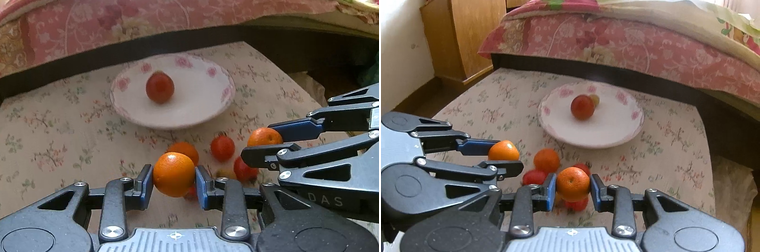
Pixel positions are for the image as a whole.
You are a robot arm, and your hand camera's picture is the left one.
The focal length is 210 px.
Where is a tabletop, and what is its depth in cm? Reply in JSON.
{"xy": [44, 128], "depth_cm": 28.5}
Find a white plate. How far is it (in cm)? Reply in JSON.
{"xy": [198, 112], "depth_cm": 29.4}
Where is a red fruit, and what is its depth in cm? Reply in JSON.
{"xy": [222, 147], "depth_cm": 23.1}
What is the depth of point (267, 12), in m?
0.42
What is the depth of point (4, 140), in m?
0.26
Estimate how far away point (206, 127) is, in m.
0.28
